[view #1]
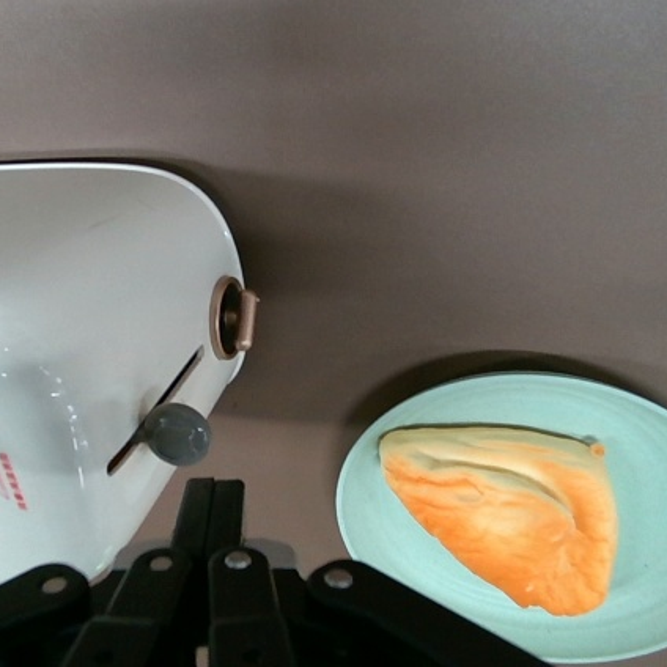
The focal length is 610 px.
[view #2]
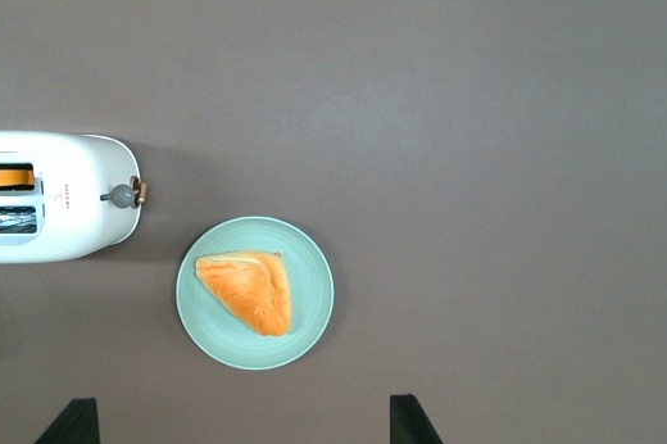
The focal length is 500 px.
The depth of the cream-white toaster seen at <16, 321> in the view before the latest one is 19 cm.
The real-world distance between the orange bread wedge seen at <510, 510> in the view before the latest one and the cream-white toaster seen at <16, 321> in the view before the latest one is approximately 24 cm.
